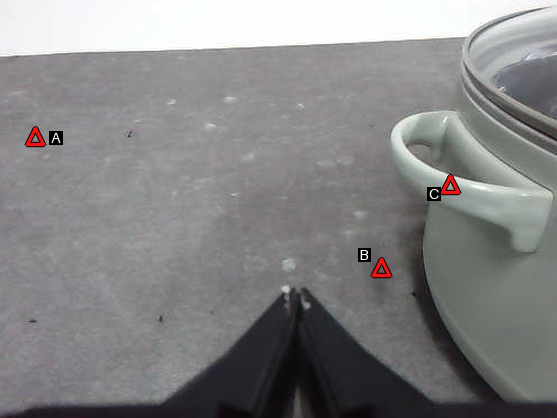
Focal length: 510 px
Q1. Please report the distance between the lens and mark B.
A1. 32.2 centimeters

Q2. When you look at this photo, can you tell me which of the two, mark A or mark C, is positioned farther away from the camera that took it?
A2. Mark A

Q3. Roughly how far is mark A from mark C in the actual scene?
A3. 45.1 centimeters

